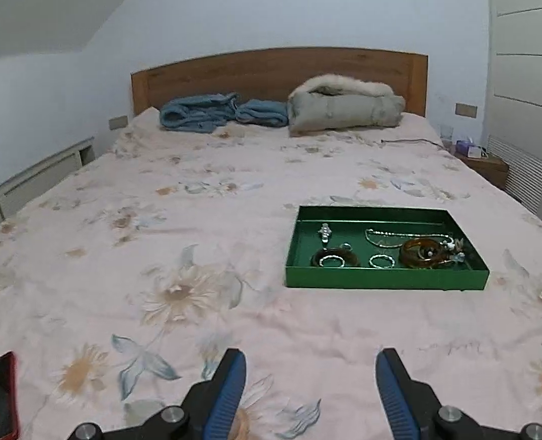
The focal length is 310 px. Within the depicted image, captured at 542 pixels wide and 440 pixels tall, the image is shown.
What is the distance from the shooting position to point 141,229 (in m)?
0.65

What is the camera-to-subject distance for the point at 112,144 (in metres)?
2.09

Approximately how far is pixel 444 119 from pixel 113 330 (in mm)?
2085

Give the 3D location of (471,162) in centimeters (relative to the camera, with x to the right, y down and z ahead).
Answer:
(109.7, -37.3, 145.6)

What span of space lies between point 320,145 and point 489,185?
66.0cm

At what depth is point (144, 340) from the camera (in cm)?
34.2

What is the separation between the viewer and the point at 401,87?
1.65 meters

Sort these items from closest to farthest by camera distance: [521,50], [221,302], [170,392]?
[170,392]
[221,302]
[521,50]

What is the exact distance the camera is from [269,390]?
0.27 meters

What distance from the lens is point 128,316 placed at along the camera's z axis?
386 mm

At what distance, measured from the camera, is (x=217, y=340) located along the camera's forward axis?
0.34 metres

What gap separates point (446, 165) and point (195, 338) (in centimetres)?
104.0

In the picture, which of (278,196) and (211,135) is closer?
(278,196)

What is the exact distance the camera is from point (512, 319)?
0.30m

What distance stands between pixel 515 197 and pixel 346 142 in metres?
1.10

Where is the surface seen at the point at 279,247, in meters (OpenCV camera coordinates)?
(0.014, 0.046, 0.519)

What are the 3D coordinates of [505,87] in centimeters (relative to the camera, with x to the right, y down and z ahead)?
(139.0, -92.1, 139.6)

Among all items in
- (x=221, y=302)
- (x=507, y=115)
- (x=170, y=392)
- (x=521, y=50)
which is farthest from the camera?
(x=507, y=115)

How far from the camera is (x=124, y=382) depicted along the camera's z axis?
11.13 inches

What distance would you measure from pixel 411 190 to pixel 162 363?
695mm

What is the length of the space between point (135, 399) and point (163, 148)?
1338 millimetres

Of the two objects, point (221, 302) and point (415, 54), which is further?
point (415, 54)

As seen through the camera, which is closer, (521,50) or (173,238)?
(173,238)
